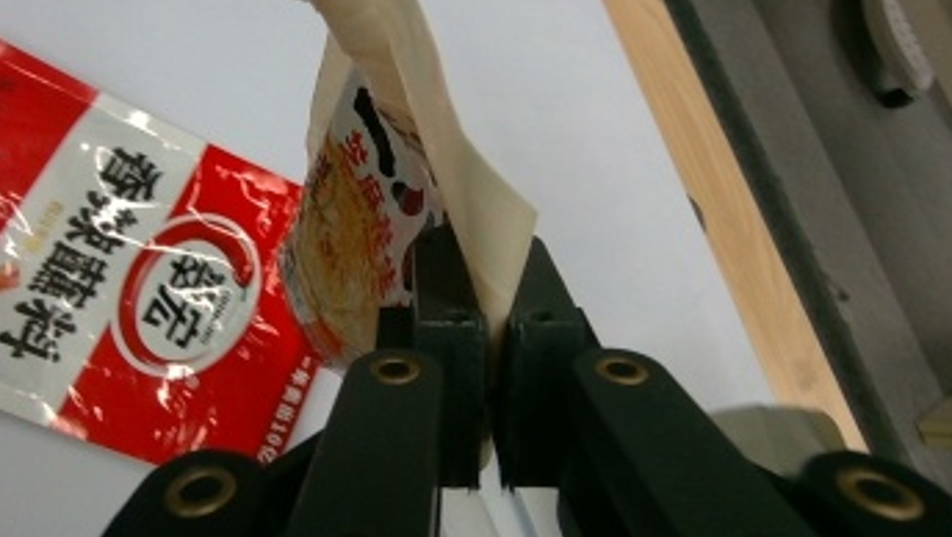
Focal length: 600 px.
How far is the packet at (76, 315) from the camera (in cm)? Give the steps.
Real size ≈ 15.5 cm
Opposite edges: (26, 419), (169, 126)
Size in pixels = √((169 - 26)² + (419 - 126)²) = 326 px
Depth = focal length × real size / size in pixels = 600 × 15.5 / 326 = 28.5 cm
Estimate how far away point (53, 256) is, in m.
0.280
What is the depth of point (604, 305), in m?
0.392
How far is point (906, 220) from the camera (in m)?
1.501
